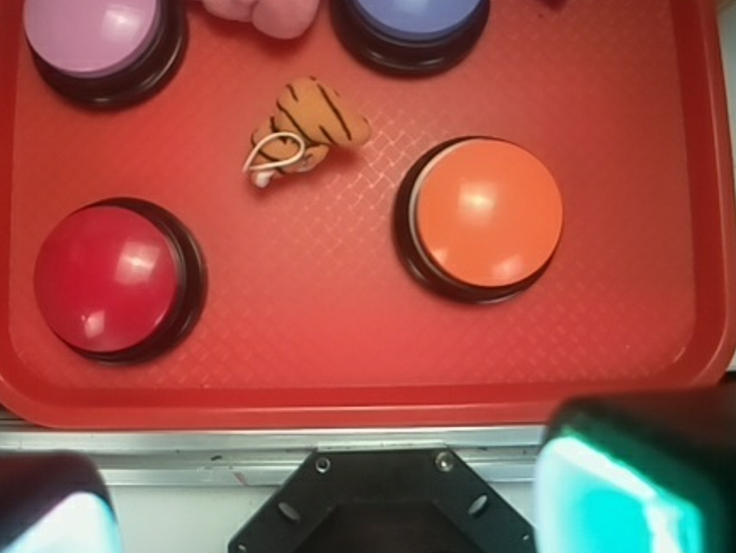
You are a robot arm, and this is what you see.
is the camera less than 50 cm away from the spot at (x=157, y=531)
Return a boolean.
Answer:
true
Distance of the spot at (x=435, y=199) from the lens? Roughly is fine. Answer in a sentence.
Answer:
Looking through the camera, the spot at (x=435, y=199) is about 28 cm away.
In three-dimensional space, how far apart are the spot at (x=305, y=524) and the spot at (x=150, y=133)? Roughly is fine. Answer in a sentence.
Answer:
The distance from the spot at (x=305, y=524) to the spot at (x=150, y=133) is 22 cm.
